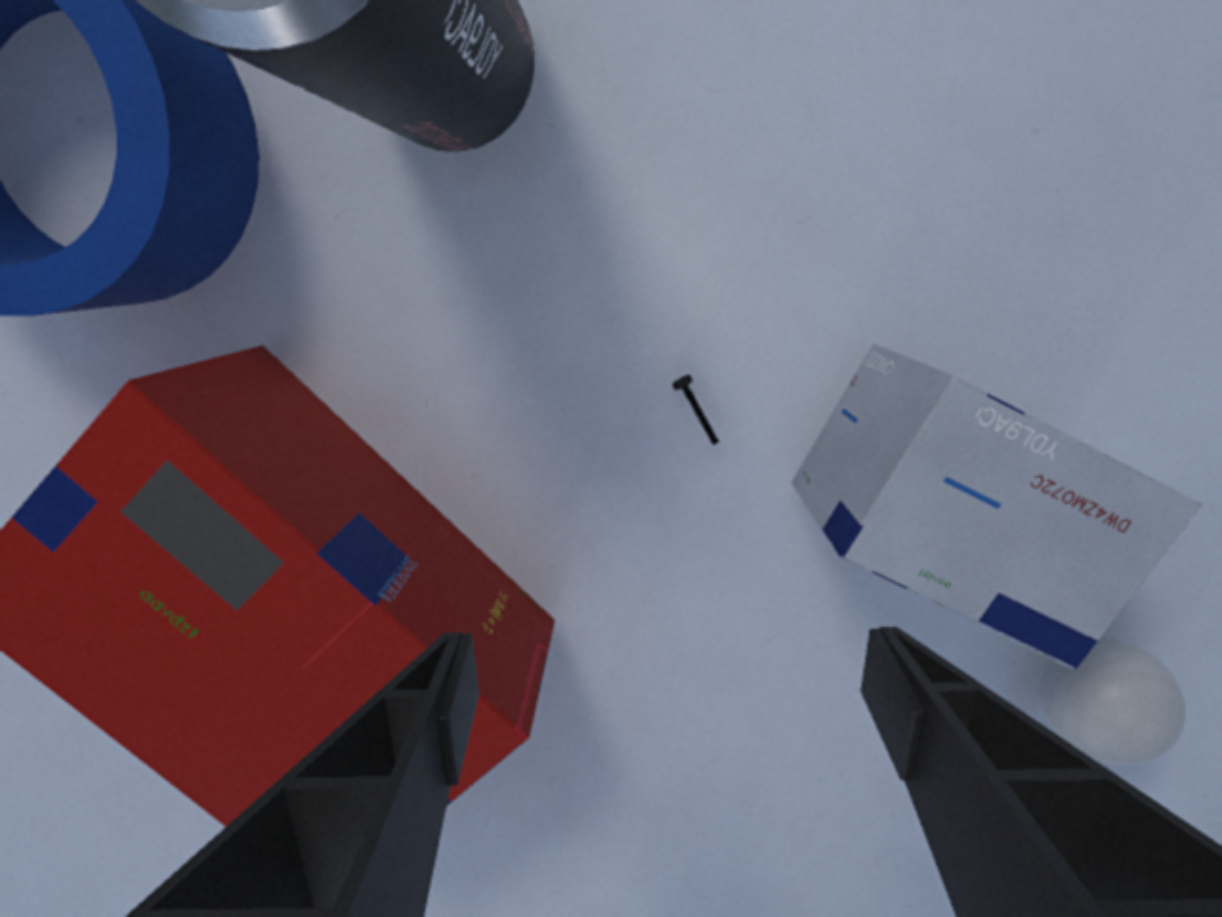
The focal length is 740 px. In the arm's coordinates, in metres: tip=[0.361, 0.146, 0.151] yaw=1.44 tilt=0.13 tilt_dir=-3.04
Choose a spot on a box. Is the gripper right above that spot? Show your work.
Box: at (986, 507)
Going straight down, the gripper lands at: (654, 473)
Error right in the picture ≈ 0.085 m
Error up in the picture ≈ 0.011 m (measured in the arm's xy plane; from this camera angle, the point appears below the landing spot)
Picture right, in the arm's axes = (cos(yaw), sin(yaw)) = (cos(1.44), sin(1.44)) = (0.130, 0.991)
Picture up, in the arm's axes = (-sin(yaw), cos(yaw)) = (-0.991, 0.130)
Move = error right × picture right + error up × picture up = 0.085 × (0.130, 0.991) + 0.011 × (-0.991, 0.130) = (0.000, 0.086) m
Goal = tip + move = (0.361, 0.146) + (0.000, 0.086) = (0.361, 0.232) m
Distance to move = √(0.000² + 0.086²) = 0.086 m
Lined up (within 0.02 m)? 0.086 ≥ 0.02, so no
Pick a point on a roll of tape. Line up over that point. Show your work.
Roll of tape: at (159, 174)
Going straight down, the gripper lands at: (654, 473)
Error right in the picture ≈ -0.133 m
Error up in the picture ≈ 0.098 m
Picture right, in the arm's axes = (cos(yaw), sin(yaw)) = (cos(1.44), sin(1.44)) = (0.130, 0.991)
Picture up, in the arm's axes = (-sin(yaw), cos(yaw)) = (-0.991, 0.130)
Move = error right × picture right + error up × picture up = -0.133 × (0.130, 0.991) + 0.098 × (-0.991, 0.130) = (-0.114, -0.119) m
Goal = tip + move = (0.361, 0.146) + (-0.114, -0.119) = (0.247, 0.027) m
Distance to move = √((-0.114)² + (-0.119)²) = 0.165 m
Lined up already (within 0.02 m)? 0.165 ≥ 0.02, so no
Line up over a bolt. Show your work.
Bolt: at (695, 405)
Going straight down, the gripper lands at: (654, 473)
Error right in the picture ≈ 0.014 m
Error up in the picture ≈ 0.026 m
Picture right, in the arm's axes = (cos(yaw), sin(yaw)) = (cos(1.44), sin(1.44)) = (0.130, 0.991)
Picture up, in the arm's axes = (-sin(yaw), cos(yaw)) = (-0.991, 0.130)
Move = error right × picture right + error up × picture up = 0.014 × (0.130, 0.991) + 0.026 × (-0.991, 0.130) = (-0.024, 0.017) m
Goal = tip + move = (0.361, 0.146) + (-0.024, 0.017) = (0.337, 0.163) m
Distance to move = √((-0.024)² + 0.017²) = 0.029 m
Lined up already (within 0.02 m)? 0.029 ≥ 0.02, so no
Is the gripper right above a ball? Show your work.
Ball: at (1114, 703)
Going straight down, the gripper lands at: (654, 473)
Error right in the picture ≈ 0.149 m
Error up in the picture ≈ -0.068 m
Picture right, in the arm's axes = (cos(yaw), sin(yaw)) = (cos(1.44), sin(1.44)) = (0.130, 0.991)
Picture up, in the arm's axes = (-sin(yaw), cos(yaw)) = (-0.991, 0.130)
Move = error right × picture right + error up × picture up = 0.149 × (0.130, 0.991) + (-0.068) × (-0.991, 0.130) = (0.087, 0.139) m
Goal = tip + move = (0.361, 0.146) + (0.087, 0.139) = (0.448, 0.285) m
Distance to move = √(0.087² + 0.139²) = 0.164 m
Lined up (within 0.02 m)? 0.164 ≥ 0.02, so no
